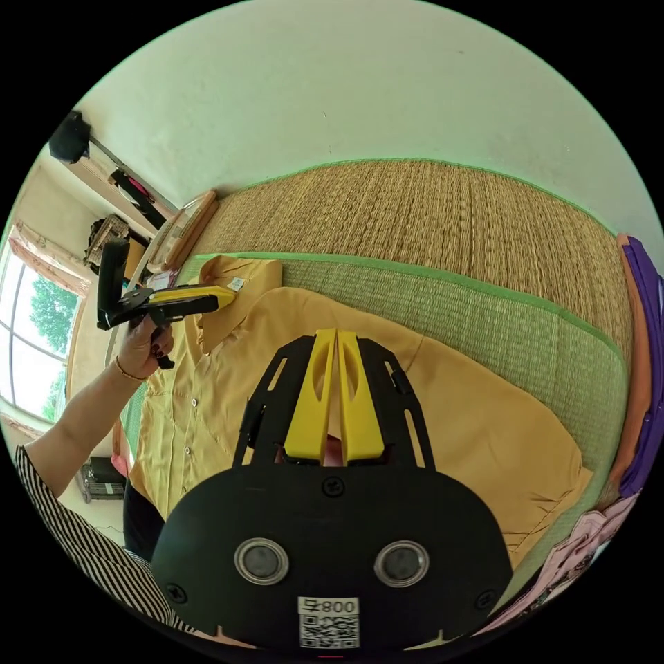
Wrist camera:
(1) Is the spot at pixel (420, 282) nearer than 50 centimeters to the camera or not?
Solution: Yes.
